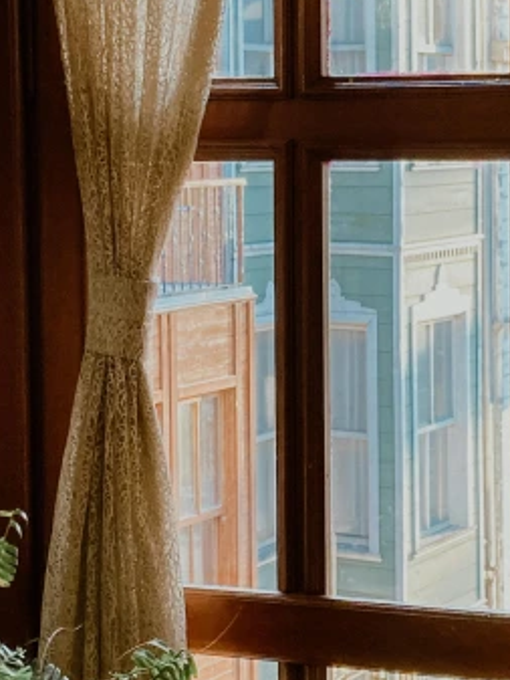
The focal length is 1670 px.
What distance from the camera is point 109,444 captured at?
6.33ft

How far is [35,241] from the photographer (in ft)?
6.90

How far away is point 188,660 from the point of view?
1.50 meters

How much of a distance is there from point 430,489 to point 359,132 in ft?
1.39

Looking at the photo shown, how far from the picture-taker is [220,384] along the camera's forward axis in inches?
80.7

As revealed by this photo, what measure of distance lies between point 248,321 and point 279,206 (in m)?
0.15

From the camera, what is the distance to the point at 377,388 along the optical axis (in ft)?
6.46

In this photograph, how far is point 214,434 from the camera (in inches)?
81.1

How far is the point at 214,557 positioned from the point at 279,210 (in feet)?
1.43

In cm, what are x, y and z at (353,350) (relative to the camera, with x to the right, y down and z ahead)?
(12, 1, 198)

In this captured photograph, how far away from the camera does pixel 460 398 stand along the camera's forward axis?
1.94 m

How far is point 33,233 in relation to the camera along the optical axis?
2.10 metres

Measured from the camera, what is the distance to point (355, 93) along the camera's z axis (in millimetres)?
1932

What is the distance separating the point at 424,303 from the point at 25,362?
1.69 feet

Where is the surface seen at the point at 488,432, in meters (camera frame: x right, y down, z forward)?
(0.27, 0.11, 1.93)

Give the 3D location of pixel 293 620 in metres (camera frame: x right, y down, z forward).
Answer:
(0.05, 0.33, 2.00)

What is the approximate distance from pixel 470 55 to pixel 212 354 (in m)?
0.47

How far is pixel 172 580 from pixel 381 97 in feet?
1.97
